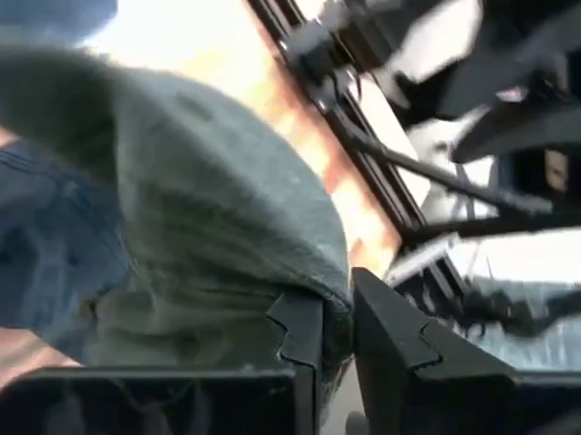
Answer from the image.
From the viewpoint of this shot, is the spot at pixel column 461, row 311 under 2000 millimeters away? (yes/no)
yes
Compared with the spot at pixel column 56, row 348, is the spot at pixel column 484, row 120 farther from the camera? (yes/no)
no
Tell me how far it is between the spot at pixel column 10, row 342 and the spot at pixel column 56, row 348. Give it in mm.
37 millimeters
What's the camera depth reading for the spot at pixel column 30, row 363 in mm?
353 millimeters
